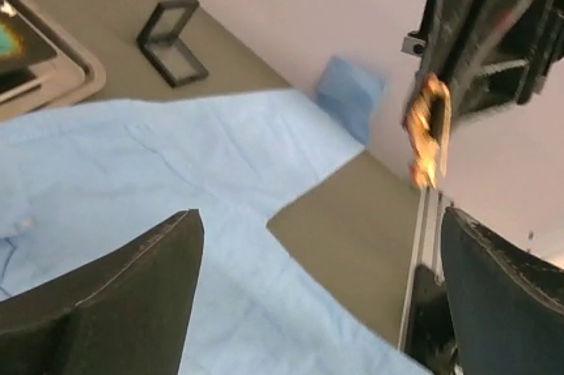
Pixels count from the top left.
- how far is the shirt at pixel 232,292 away from the gripper tips
a: 39.3 centimetres
b: 19.5 centimetres
- a
- Is the brooch at pixel 424,127 found on the right side of the jaws from the camera's view?
a: No
b: Yes
- b
- How far ahead along the tool axis is the brooch at pixel 424,127 from the TCP?
a: 6.7 centimetres
b: 3.8 centimetres
- a
